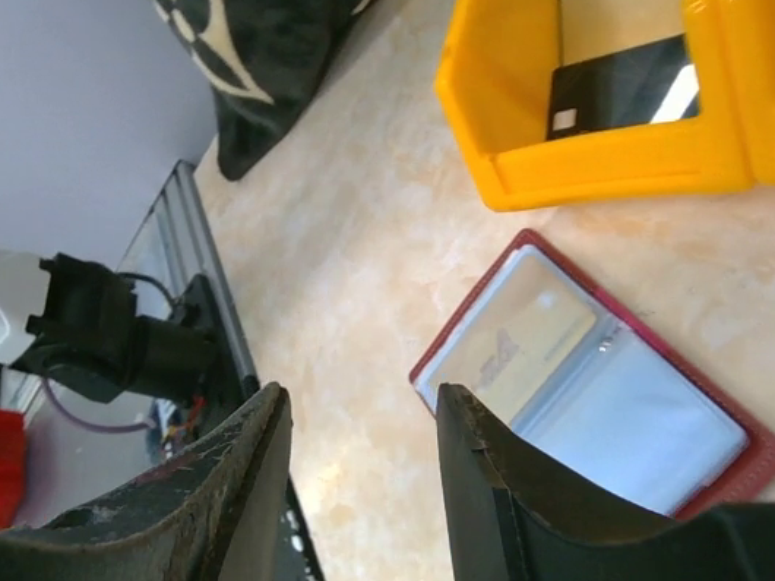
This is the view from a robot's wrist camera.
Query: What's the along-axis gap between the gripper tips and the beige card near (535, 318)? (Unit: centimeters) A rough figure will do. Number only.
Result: 10
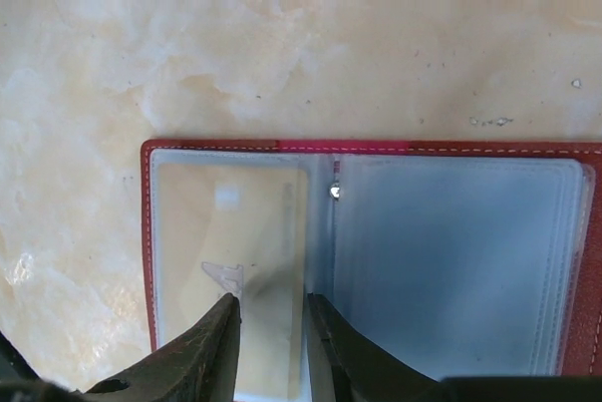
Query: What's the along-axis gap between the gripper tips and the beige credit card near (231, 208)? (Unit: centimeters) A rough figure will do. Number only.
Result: 3
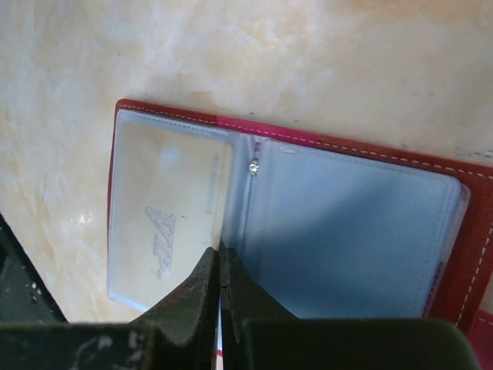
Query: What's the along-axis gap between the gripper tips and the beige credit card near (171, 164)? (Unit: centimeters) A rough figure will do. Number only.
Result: 4
